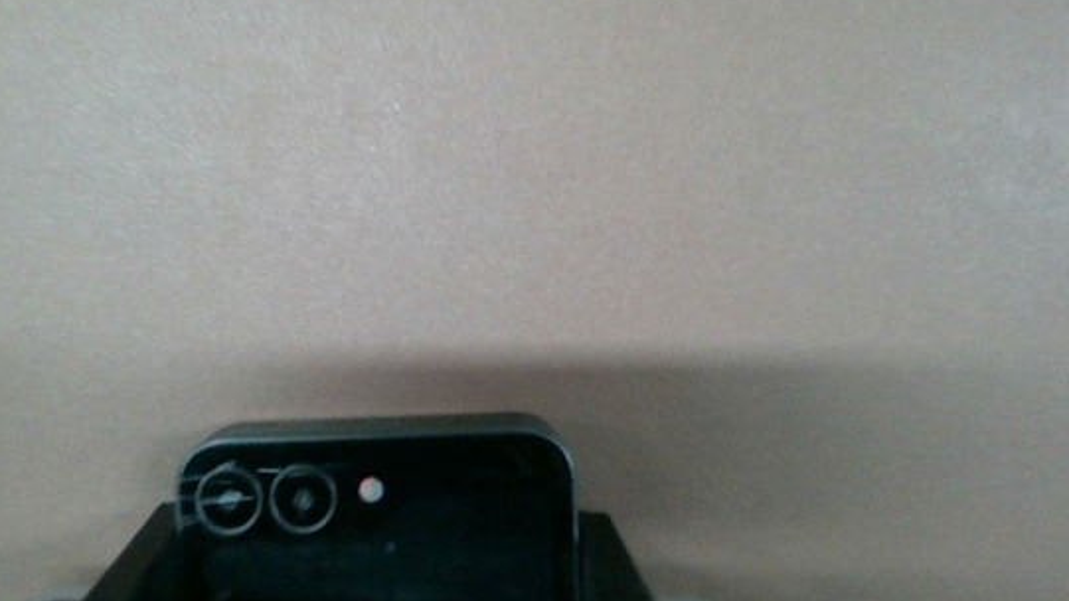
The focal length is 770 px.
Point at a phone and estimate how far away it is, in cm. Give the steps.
Pixel: (382, 564)
Opposite edges: (184, 580), (578, 570)
Span in pixels = sqrt((578 - 184)^2 + (580 - 570)^2) = 394 px
Actual span ≈ 6.8 cm
Depth = focal length * actual span / span in pixels = 770 * 6.8 / 394 = 13.3 cm
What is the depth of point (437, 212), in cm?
14.8
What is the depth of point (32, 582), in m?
0.148
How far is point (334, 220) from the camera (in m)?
0.148
